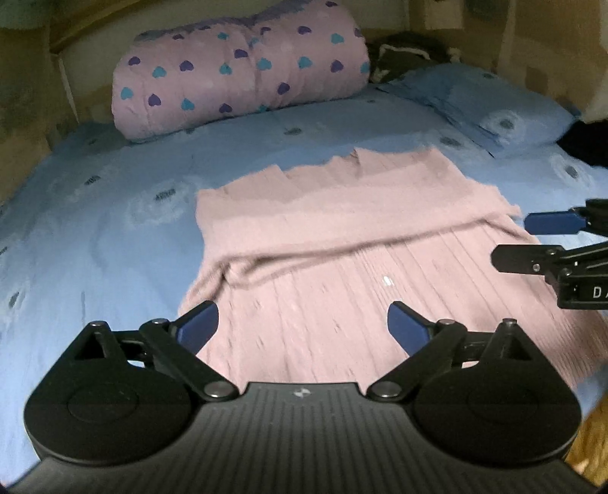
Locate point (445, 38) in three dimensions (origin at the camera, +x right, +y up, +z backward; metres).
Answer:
(0.658, 0.947, -0.968)

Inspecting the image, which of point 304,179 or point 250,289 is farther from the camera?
point 304,179

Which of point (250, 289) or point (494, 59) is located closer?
point (250, 289)

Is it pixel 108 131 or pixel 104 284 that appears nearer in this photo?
pixel 104 284

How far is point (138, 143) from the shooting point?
812mm

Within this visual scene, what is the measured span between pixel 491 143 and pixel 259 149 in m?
0.517

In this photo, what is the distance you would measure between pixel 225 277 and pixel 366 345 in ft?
0.543

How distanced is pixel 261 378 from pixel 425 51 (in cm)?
140.2

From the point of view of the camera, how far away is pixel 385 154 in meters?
0.485

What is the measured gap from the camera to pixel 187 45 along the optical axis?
67.9 cm

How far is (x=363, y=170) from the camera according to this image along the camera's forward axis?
450 mm

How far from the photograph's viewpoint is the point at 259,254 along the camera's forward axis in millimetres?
301

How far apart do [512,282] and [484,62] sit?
106.1 centimetres

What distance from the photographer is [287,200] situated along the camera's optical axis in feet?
1.328

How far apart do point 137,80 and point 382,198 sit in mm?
801

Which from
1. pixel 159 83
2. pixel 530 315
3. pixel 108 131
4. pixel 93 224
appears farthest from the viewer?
pixel 108 131

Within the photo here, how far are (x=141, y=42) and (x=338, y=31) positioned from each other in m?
0.662

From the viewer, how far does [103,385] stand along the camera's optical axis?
0.050 meters

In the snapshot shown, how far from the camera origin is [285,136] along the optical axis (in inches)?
25.89

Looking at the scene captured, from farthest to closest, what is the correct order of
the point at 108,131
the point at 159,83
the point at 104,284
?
the point at 108,131 > the point at 159,83 > the point at 104,284

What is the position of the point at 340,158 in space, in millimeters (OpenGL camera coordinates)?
(60, 140, -479)

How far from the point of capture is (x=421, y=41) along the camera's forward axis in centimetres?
102.9

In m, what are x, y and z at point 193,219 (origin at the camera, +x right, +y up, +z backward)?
(-0.170, 0.029, -0.404)
